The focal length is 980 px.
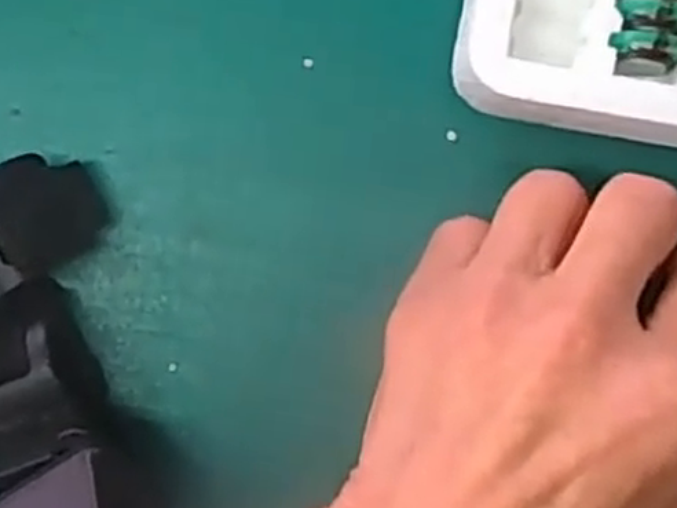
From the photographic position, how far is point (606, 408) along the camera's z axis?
22.0 centimetres

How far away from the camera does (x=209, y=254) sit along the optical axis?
29.9 cm

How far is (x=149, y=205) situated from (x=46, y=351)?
0.057 m

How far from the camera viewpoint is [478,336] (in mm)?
234

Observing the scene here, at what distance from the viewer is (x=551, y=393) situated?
22.2cm

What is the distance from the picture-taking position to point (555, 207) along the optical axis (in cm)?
25.8

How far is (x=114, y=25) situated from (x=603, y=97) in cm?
14.5

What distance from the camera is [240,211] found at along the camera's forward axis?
0.299 meters

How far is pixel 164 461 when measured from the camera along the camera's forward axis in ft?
0.981

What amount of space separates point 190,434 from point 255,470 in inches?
0.87

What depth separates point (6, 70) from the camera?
297mm

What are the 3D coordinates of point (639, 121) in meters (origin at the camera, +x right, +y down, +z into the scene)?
(0.072, -0.034, 0.257)

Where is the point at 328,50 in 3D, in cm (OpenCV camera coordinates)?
(-0.5, -6.2, 29.8)

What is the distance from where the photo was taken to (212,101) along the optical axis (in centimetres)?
29.7

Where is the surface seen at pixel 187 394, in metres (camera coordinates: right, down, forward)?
(-0.048, 0.043, 0.301)

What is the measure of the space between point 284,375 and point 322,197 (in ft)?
0.181

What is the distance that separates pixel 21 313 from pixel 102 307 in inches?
1.24
